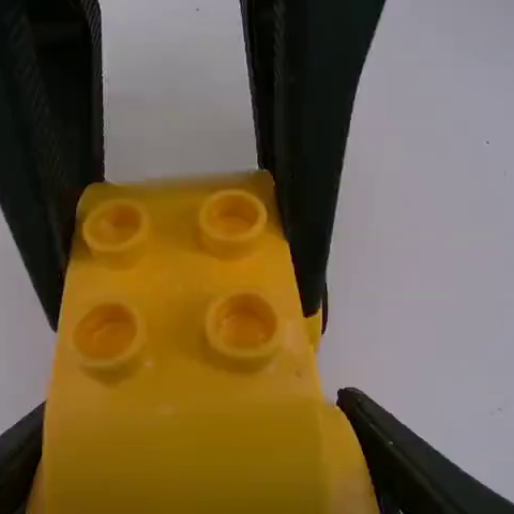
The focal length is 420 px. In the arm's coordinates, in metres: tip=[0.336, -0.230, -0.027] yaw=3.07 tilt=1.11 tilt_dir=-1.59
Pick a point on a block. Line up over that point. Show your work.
Block: pixel (175, 289)
Where the gripper would land: (207, 412)
Offset right in the image: about 0.000 m
Offset up in the image: about 0.006 m
Image right, in the arm's axes = (cos(yaw), sin(yaw)) = (cos(3.07), sin(3.07)) = (-0.997, 0.072)
Image up, in the arm's axes = (-sin(yaw), cos(yaw)) = (-0.072, -0.997)
Move = offset right * image right + offset up * image up = 0.000 * (-0.997, 0.072) + 0.006 * (-0.072, -0.997) = (0.000, -0.006) m
New position = tip + move = (0.336, -0.230) + (0.000, -0.006) = (0.336, -0.236) m
Distance to move = sqrt(0.000^2 + (-0.006)^2) = 0.006 m
Lined up before the move (within 0.02 m)? 0.006 < 0.02, so yes
